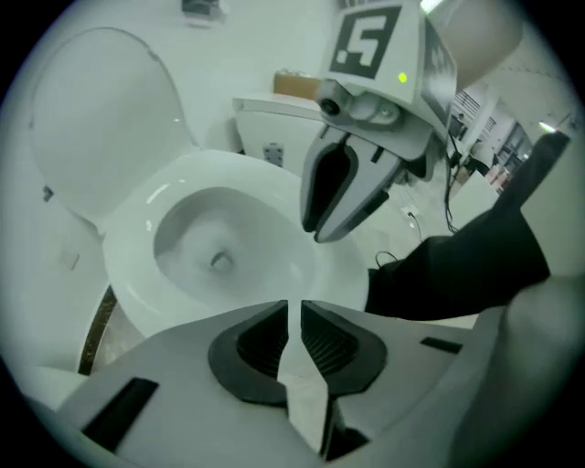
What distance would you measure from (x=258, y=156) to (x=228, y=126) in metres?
0.311

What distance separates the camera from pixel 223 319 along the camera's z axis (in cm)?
7.0

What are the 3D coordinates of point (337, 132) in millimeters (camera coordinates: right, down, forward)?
(40, -92, 105)

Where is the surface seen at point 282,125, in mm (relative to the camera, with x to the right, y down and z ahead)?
(-51, -565, 611)

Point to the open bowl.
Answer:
(137, 274)

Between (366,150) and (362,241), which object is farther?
(362,241)

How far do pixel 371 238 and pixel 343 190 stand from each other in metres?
0.773

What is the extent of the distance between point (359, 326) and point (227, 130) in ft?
3.687

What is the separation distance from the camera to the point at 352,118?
79 millimetres

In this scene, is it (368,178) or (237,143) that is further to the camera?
(237,143)

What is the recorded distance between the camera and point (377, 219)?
82.8 centimetres

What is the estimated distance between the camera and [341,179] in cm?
14.7

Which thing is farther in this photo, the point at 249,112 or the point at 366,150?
the point at 249,112

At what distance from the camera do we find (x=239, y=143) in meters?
0.914

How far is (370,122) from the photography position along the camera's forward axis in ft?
0.223

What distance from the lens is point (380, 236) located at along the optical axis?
29.84 inches

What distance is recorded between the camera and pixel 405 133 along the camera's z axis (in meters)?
0.056
